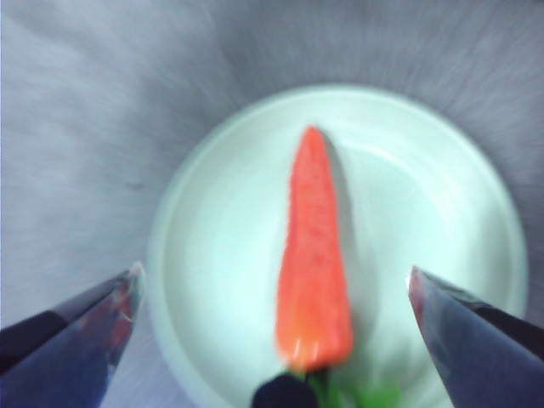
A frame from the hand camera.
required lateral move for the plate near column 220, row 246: left
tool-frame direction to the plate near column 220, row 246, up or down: down
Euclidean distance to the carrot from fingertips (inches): 2.6
